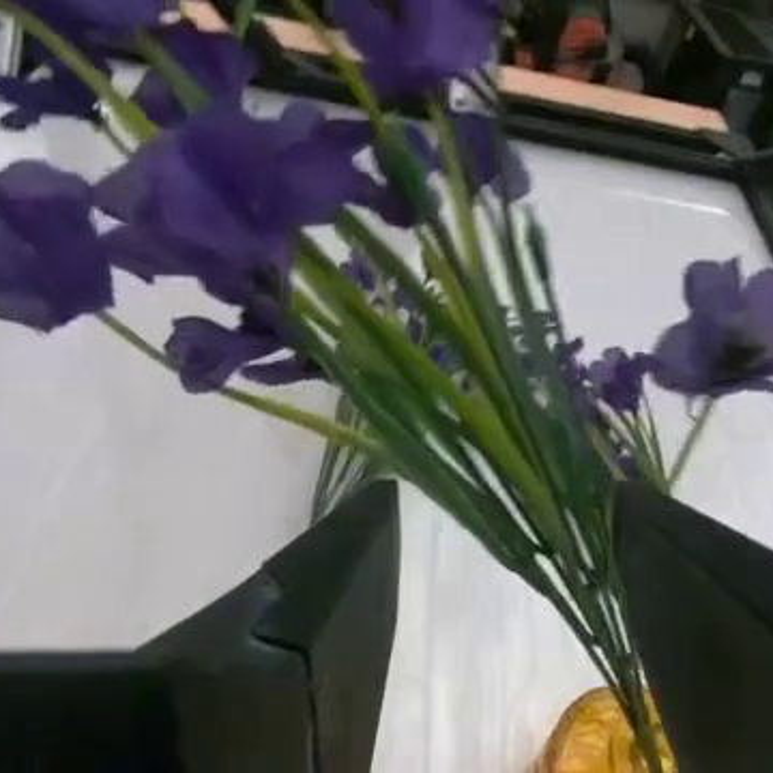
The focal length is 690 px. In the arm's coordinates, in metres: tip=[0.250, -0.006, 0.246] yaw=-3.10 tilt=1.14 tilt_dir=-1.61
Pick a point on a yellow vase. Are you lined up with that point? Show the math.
Yellow vase: at (593, 711)
Where the gripper would land, going straight down: below the image
Error right in the image: about 0.075 m
Error up in the image: about 0.033 m
Image right, in the arm's axes = (cos(yaw), sin(yaw)) = (cos(-3.10), sin(-3.10)) = (-0.999, -0.042)
Image up, in the arm's axes = (-sin(yaw), cos(yaw)) = (0.042, -0.999)
Move = error right * image right + error up * image up = 0.075 * (-0.999, -0.042) + 0.033 * (0.042, -0.999) = (-0.074, -0.036) m
Goal = tip + move = (0.250, -0.006) + (-0.074, -0.036) = (0.176, -0.042) m
Distance to move = sqrt((-0.074)^2 + (-0.036)^2) = 0.082 m
Lined up (within 0.02 m)? 0.082 >= 0.02, so no
